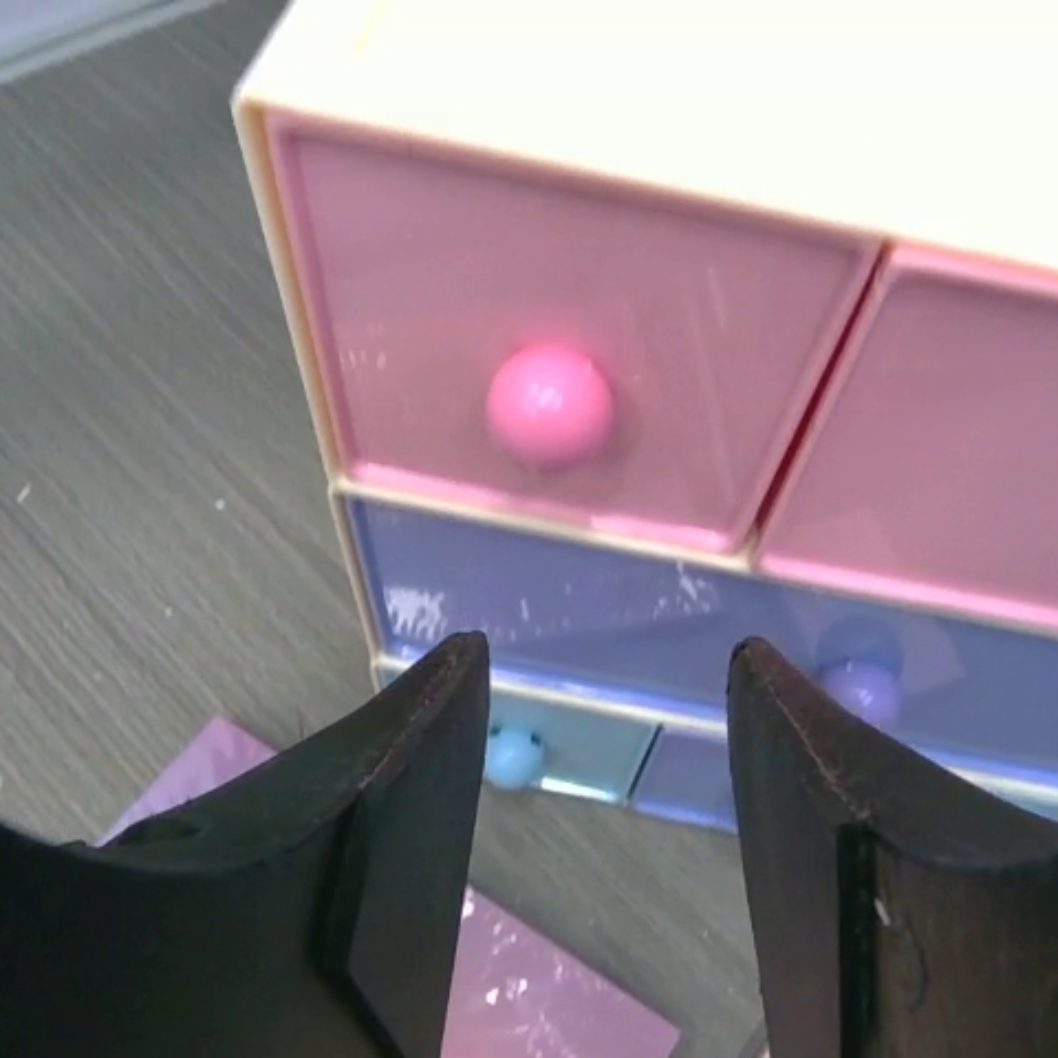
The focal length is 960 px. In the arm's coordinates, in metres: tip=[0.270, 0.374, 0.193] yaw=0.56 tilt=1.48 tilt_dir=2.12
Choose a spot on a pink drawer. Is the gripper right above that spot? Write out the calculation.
Pink drawer: at (576, 331)
Going straight down, the gripper lands at: (543, 919)
Offset right in the image ≈ -0.008 m, ignoring height (the point only appears right of the landing spot because of the viewpoint)
Offset up in the image ≈ 0.027 m
Image right, in the arm's axes = (cos(yaw), sin(yaw)) = (cos(0.56), sin(0.56)) = (0.847, 0.531)
Image up, in the arm's axes = (-sin(yaw), cos(yaw)) = (-0.531, 0.847)
Move = offset right * image right + offset up * image up = -0.008 * (0.847, 0.531) + 0.027 * (-0.531, 0.847) = (-0.021, 0.019) m
Target = tip + move = (0.270, 0.374) + (-0.021, 0.019) = (0.249, 0.393) m
Length of the move = sqrt((-0.021)^2 + 0.019^2) = 0.028 m
Lined up (within 0.02 m)? 0.028 >= 0.02, so no
